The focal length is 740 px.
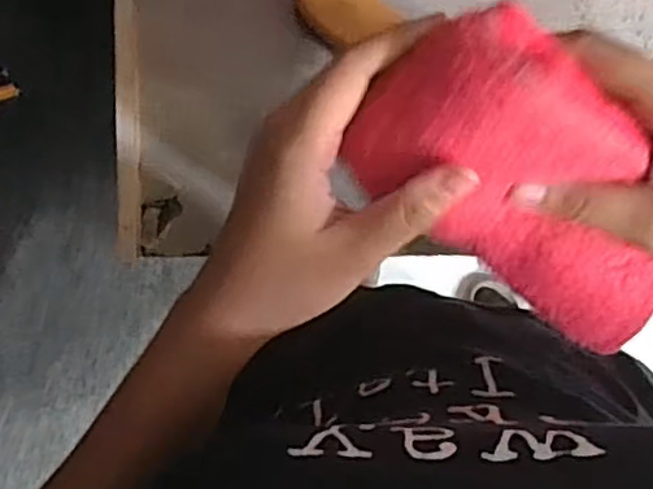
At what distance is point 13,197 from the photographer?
63.7 cm

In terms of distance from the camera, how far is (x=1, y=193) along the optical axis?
0.62 m

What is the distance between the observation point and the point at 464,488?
23.7 cm

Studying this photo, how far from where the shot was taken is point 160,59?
19.01 inches

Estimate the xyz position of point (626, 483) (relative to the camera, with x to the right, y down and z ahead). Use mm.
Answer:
(87, 69, 234)

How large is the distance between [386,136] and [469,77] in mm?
38

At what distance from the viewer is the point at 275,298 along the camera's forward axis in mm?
287

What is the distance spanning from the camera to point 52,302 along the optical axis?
2.339 feet

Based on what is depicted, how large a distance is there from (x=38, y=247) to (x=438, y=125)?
20.46 inches

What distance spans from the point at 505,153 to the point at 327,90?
2.68 inches

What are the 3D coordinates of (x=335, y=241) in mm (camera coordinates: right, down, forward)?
(3, -2, 279)

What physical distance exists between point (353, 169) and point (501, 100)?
6.1 centimetres

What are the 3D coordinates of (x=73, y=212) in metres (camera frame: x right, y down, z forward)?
(-0.259, -0.035, 0.744)

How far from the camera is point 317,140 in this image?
27.6cm

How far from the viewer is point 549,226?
30.1cm

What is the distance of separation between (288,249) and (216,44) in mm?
254

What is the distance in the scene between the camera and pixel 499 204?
0.29 m
